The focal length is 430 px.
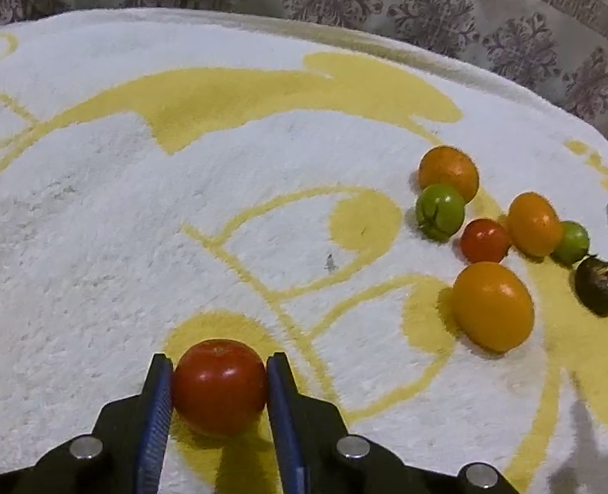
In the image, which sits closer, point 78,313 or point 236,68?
point 78,313

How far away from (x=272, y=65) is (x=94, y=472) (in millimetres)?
334

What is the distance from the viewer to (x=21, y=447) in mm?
101

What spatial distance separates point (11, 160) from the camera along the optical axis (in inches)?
7.22

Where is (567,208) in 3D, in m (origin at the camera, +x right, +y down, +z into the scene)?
(0.221, -0.032, 0.305)

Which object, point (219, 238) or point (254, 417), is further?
point (219, 238)

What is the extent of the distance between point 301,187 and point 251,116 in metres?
0.07

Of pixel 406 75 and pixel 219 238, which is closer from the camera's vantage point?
pixel 219 238

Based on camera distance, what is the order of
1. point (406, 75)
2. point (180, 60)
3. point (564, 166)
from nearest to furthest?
point (180, 60) < point (564, 166) < point (406, 75)

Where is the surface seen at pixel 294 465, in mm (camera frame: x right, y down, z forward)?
(0, 42, 75)

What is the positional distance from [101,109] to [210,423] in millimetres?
200

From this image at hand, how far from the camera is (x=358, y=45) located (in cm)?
42.7

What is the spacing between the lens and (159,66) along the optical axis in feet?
0.92

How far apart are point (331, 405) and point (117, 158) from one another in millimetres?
170

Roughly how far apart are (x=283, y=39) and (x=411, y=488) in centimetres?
41.6

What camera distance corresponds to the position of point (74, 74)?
9.99 inches

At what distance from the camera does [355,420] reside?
14.7 centimetres

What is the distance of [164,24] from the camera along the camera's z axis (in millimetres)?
352

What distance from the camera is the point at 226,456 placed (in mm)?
124

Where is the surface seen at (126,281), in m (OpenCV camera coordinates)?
(-0.070, 0.014, 0.158)

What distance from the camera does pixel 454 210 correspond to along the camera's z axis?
0.22m

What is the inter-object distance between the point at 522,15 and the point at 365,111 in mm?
391

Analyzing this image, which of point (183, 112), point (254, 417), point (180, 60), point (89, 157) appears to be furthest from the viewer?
point (180, 60)
